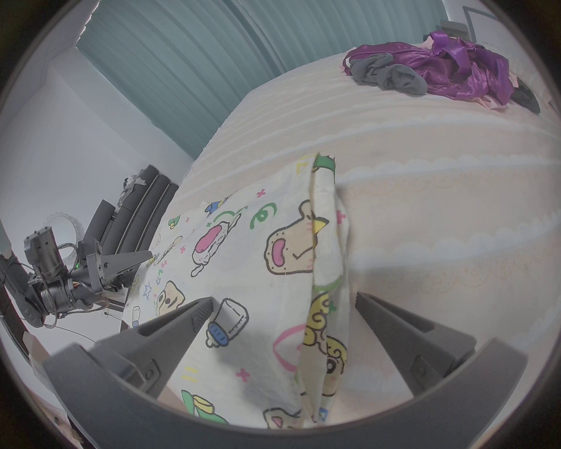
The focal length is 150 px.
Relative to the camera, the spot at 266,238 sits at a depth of 8.3 cm.
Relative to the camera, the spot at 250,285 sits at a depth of 7.7 cm.
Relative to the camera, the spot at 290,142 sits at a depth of 20.6 cm.
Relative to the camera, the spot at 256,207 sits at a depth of 9.8 cm.
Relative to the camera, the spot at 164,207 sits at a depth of 145.2 cm.
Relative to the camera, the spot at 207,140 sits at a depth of 164.6 cm.
